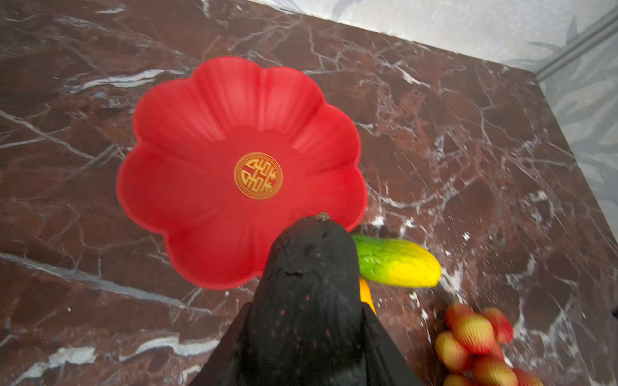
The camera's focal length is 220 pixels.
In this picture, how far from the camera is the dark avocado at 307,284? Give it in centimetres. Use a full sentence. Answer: The z-distance from the camera to the dark avocado at 307,284 is 7.6 cm.
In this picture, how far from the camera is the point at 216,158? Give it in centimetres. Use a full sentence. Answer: The z-distance from the camera to the point at 216,158 is 26.8 cm.
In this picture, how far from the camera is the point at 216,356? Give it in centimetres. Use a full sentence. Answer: The z-distance from the camera to the point at 216,356 is 6.5 cm.
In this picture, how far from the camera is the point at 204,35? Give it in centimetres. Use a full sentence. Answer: The z-distance from the camera to the point at 204,35 is 32.5 cm.
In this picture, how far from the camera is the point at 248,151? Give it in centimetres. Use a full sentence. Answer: The z-distance from the camera to the point at 248,151 is 28.4 cm.
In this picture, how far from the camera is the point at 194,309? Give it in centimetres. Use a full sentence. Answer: The z-distance from the camera to the point at 194,309 is 21.8 cm.
